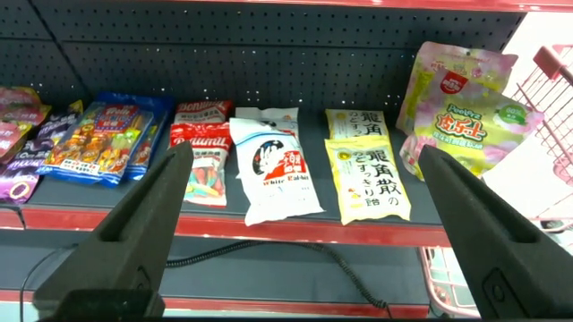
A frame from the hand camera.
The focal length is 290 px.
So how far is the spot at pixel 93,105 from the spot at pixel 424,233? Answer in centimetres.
66.0 centimetres
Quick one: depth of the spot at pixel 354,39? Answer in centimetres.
52.0 centimetres
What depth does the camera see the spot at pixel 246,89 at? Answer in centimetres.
60.2 centimetres
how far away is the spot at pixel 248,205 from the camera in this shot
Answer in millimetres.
481 millimetres
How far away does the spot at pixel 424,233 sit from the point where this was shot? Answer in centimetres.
47.8 centimetres
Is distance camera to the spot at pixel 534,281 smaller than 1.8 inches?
no
